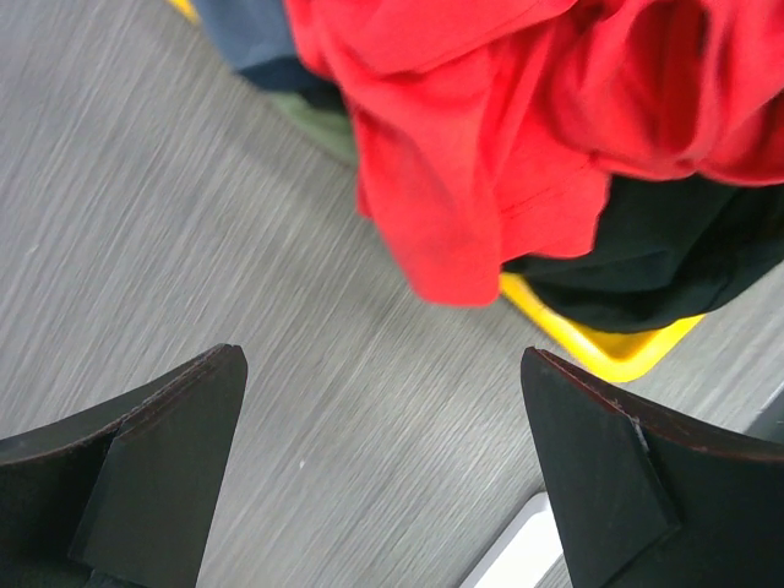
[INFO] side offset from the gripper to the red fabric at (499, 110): right 42mm
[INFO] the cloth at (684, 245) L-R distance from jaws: right 131mm
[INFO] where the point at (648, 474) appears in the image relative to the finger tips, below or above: below
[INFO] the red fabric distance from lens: 171mm
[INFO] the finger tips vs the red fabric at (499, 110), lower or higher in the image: lower
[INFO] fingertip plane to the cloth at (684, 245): 68mm
